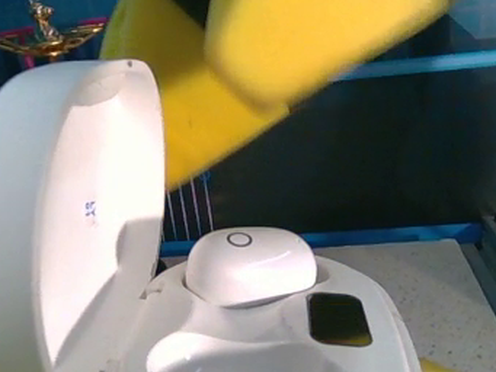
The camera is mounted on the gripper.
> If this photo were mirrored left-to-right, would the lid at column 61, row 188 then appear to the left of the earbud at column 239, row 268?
no
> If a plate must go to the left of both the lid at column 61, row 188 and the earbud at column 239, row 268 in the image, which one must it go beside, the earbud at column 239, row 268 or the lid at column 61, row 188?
the lid
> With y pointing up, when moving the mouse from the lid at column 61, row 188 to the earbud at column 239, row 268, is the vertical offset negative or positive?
negative
